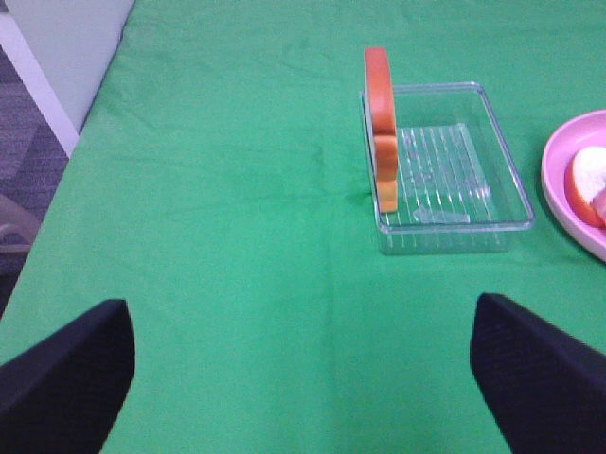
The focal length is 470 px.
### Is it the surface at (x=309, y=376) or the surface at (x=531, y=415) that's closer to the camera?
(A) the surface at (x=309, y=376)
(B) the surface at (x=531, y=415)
(B)

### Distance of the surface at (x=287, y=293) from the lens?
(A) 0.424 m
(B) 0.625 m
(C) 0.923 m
(A)

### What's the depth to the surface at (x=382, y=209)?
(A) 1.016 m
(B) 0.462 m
(B)

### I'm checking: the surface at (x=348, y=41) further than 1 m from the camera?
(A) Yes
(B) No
(B)

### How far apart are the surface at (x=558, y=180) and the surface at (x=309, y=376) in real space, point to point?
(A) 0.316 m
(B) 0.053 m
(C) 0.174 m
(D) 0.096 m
(A)

